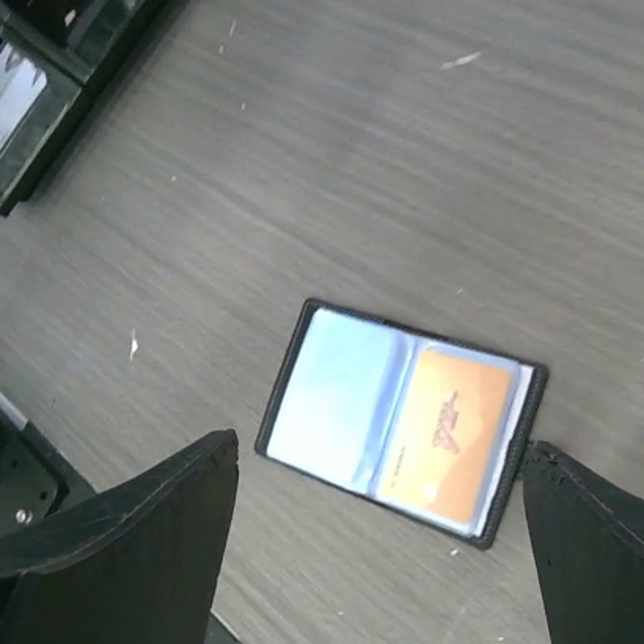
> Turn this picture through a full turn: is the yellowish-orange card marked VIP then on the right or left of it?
right
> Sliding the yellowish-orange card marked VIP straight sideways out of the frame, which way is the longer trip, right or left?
left
